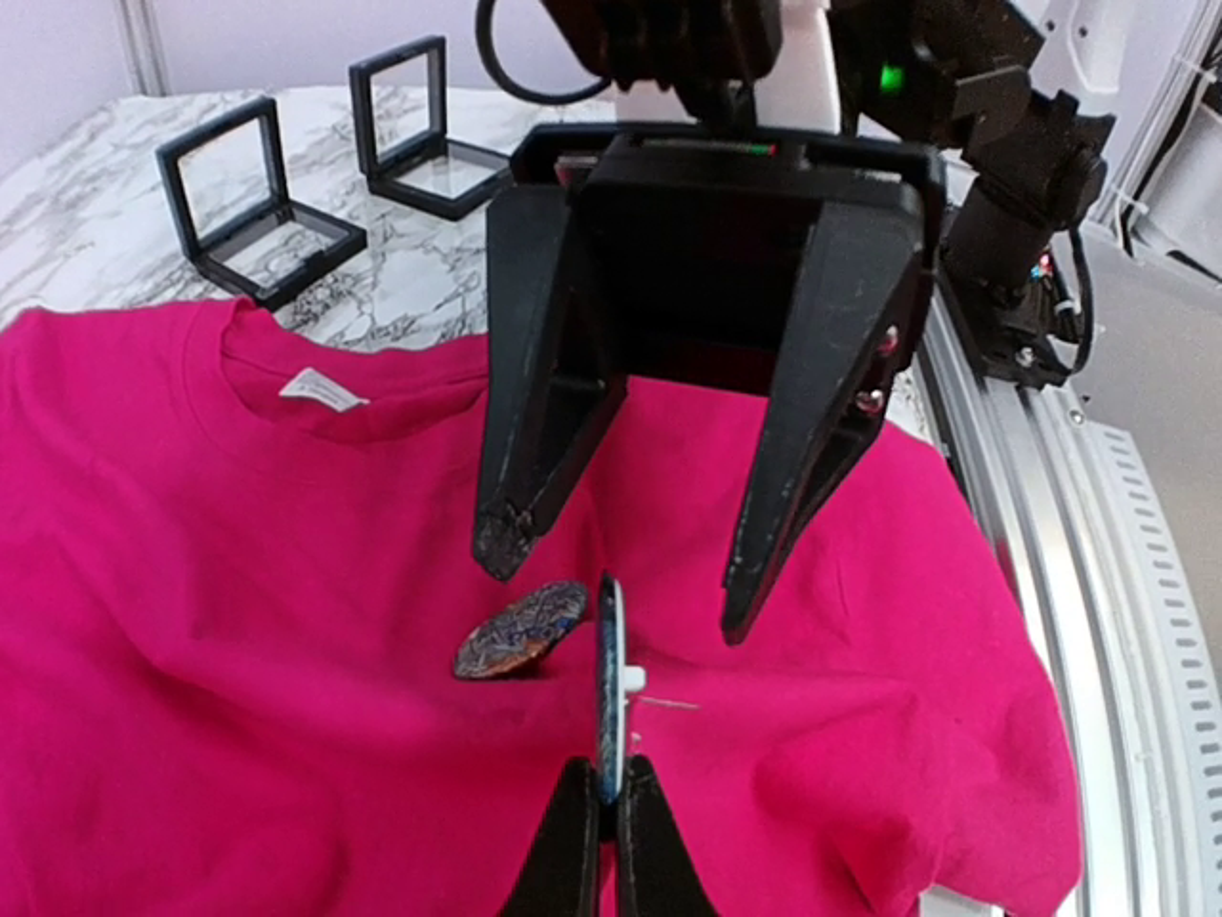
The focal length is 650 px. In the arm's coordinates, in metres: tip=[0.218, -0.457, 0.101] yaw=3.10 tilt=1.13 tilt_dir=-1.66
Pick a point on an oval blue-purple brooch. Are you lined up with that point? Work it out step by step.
Oval blue-purple brooch: pixel (506, 644)
Where the gripper would land if it went straight down: (607, 786)
Gap right in the image ≈ -0.021 m
Gap up in the image ≈ 0.049 m
Image right, in the arm's axes = (cos(yaw), sin(yaw)) = (cos(3.10), sin(3.10)) = (-0.999, 0.042)
Image up, in the arm's axes = (-sin(yaw), cos(yaw)) = (-0.042, -0.999)
Move = gap right × image right + gap up × image up = -0.021 × (-0.999, 0.042) + 0.049 × (-0.042, -0.999) = (0.019, -0.050) m
New position = tip + move = (0.218, -0.457) + (0.019, -0.050) = (0.237, -0.507) m
Length of the move = √(0.019² + (-0.050)²) = 0.053 m
Lined up (within 0.02 m)? 0.053 ≥ 0.02, so no
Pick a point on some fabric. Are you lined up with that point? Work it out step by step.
Fabric: pixel (243, 591)
Where the gripper would land if it went straight down: (607, 786)
Gap right in the image ≈ -0.108 m
Gap up in the image ≈ 0.062 m
Image right, in the arm's axes = (cos(yaw), sin(yaw)) = (cos(3.10), sin(3.10)) = (-0.999, 0.042)
Image up, in the arm's axes = (-sin(yaw), cos(yaw)) = (-0.042, -0.999)
Move = gap right × image right + gap up × image up = -0.108 × (-0.999, 0.042) + 0.062 × (-0.042, -0.999) = (0.105, -0.066) m
New position = tip + move = (0.218, -0.457) + (0.105, -0.066) = (0.323, -0.523) m
Length of the move = √(0.105² + (-0.066)²) = 0.124 m
Lined up (within 0.02 m)? 0.124 ≥ 0.02, so no
